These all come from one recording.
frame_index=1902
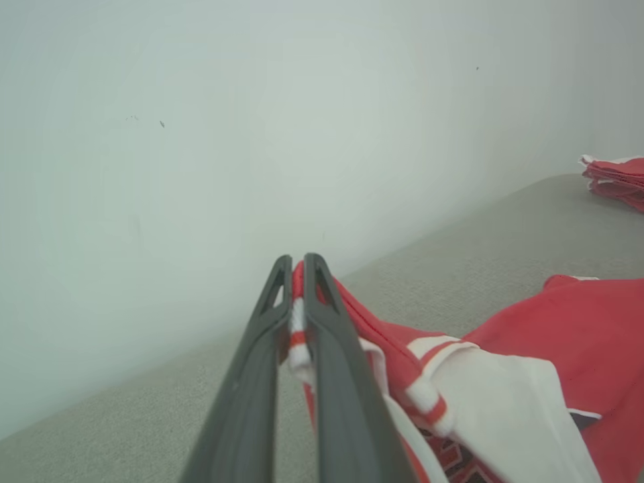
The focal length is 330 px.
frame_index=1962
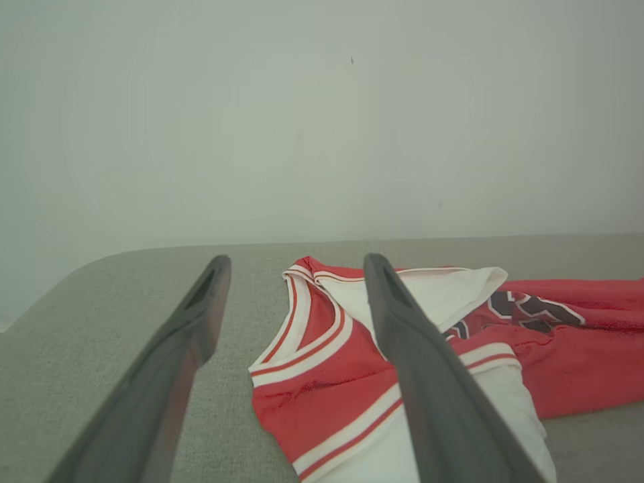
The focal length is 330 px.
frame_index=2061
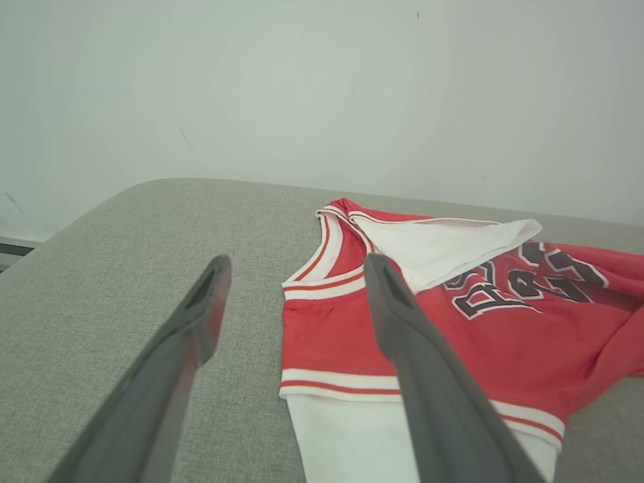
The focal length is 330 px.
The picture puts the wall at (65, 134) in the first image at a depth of 39.0 cm.
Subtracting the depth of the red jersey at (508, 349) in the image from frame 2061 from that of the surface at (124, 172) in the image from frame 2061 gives 45.6 cm.
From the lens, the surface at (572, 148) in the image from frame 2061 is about 62.7 cm away.
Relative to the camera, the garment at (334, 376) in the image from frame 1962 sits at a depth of 23.8 cm.
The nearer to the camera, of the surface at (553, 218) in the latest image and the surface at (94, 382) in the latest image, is the surface at (94, 382) in the latest image.
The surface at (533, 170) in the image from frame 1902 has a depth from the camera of 82.8 cm.
